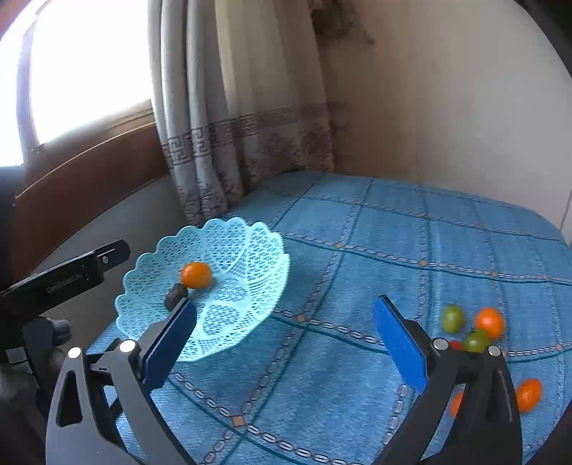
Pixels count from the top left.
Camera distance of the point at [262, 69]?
440 mm.
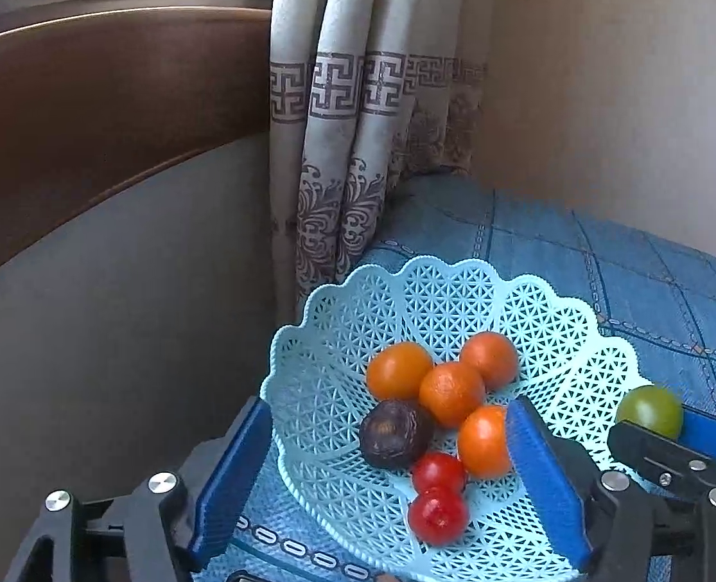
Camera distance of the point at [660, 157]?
876 mm.
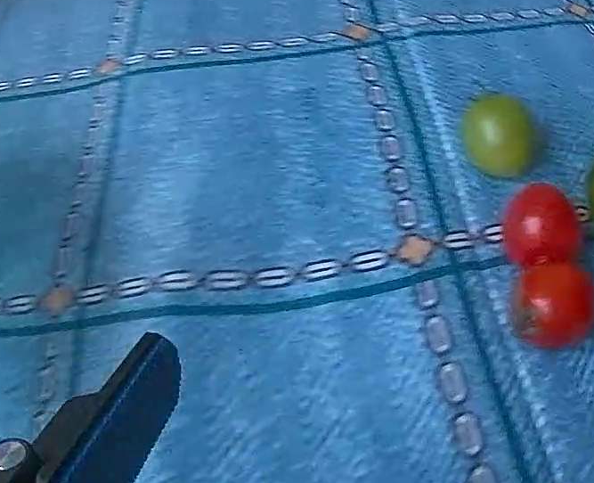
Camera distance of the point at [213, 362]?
165 mm.
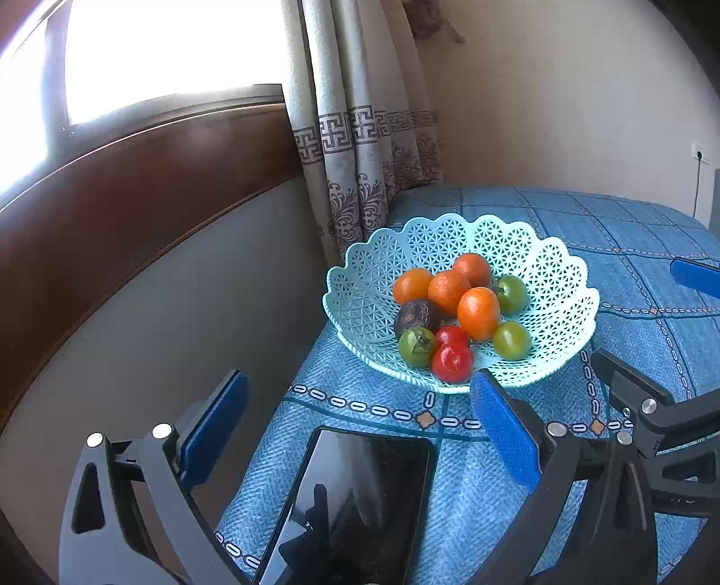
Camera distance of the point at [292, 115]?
287 mm.
